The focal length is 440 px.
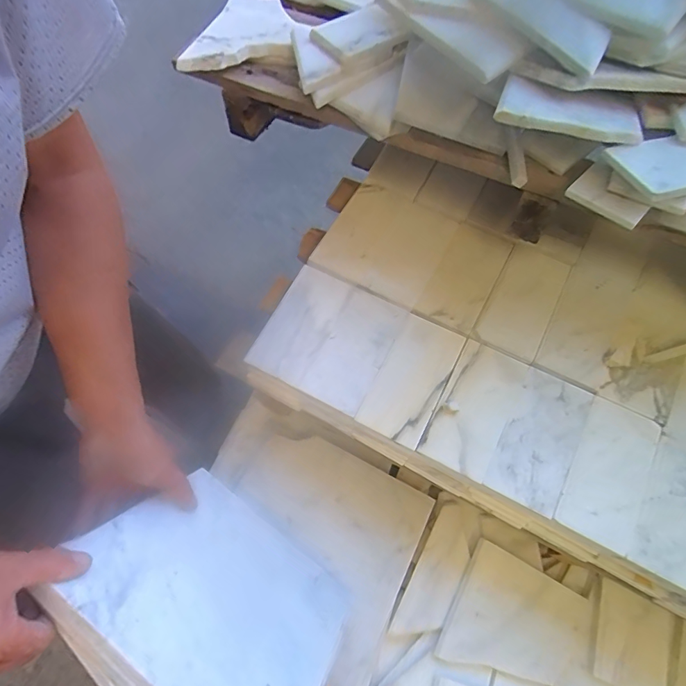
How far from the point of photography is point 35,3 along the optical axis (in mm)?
235

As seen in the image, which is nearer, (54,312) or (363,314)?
(54,312)

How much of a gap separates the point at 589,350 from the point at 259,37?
0.57 metres

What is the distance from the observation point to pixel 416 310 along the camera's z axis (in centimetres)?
54.7

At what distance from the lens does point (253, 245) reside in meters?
1.60

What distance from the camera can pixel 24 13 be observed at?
229 mm

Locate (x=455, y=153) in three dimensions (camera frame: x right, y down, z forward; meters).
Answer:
(0.125, -0.210, 0.486)

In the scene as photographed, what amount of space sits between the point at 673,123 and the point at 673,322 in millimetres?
220

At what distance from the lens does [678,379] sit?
50.4cm

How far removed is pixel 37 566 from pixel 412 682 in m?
0.41

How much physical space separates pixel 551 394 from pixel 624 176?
0.23 m

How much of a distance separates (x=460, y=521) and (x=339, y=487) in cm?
16.2

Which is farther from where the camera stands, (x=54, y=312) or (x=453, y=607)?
(x=453, y=607)

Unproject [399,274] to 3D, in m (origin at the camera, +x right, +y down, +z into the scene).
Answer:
(0.075, -0.091, 0.583)

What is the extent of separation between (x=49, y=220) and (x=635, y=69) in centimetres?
57.7

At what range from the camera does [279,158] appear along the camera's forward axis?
1.84 meters

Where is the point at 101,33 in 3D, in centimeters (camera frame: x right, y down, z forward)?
(-15.9, -20.4, 29.0)

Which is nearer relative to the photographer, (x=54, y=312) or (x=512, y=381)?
(x=54, y=312)

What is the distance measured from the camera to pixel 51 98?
0.28 meters

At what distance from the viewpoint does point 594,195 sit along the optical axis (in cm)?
41.3

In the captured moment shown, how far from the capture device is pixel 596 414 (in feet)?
1.62
